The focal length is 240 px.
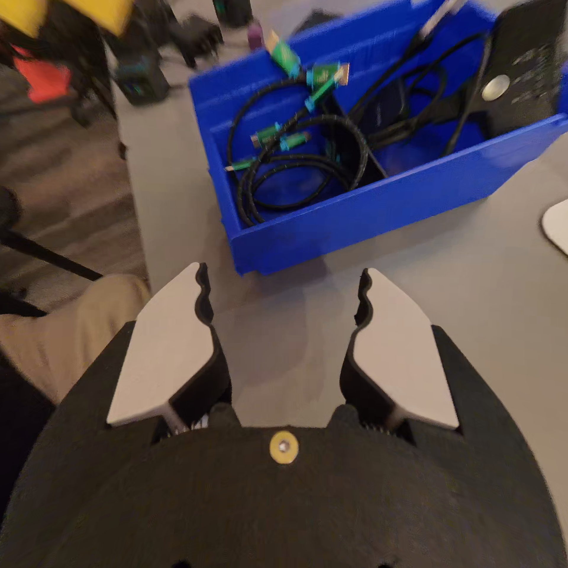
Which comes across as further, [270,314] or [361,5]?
[361,5]

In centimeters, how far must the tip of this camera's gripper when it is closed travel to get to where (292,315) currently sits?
11.4

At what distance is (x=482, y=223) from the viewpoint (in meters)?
0.25

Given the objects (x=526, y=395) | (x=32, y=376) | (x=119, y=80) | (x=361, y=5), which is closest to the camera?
(x=526, y=395)

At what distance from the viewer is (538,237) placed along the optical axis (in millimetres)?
236

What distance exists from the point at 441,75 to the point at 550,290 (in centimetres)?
23.6

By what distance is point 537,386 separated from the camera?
194 millimetres

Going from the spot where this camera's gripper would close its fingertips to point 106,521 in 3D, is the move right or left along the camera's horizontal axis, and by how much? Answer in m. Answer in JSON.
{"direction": "left", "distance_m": 0.030}

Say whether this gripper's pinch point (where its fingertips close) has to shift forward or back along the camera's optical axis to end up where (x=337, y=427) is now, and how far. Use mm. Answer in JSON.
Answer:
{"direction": "back", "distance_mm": 87}

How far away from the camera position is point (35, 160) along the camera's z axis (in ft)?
5.41

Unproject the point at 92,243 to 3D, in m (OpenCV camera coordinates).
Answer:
(-1.027, -0.217, 1.279)

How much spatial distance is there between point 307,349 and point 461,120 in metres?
0.23

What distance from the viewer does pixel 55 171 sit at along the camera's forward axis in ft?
5.14

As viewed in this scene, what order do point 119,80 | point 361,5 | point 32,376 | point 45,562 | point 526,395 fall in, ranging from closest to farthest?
point 45,562, point 526,395, point 32,376, point 119,80, point 361,5

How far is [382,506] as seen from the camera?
4.2cm

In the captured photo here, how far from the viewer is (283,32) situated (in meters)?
0.47

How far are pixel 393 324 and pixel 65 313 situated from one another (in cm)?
38.9

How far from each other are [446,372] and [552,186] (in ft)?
1.08

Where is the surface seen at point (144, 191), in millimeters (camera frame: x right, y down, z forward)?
(-205, -137, 351)

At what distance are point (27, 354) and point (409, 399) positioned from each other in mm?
387

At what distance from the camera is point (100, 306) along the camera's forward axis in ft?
0.97

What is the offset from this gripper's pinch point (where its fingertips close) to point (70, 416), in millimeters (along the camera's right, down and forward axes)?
(-51, 42, -86)

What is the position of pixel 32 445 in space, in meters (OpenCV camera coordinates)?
(-0.221, 0.142, 0.209)

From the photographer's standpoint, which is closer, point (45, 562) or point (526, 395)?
point (45, 562)

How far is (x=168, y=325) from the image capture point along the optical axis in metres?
0.08

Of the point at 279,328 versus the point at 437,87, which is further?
the point at 437,87

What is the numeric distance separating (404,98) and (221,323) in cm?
30.9
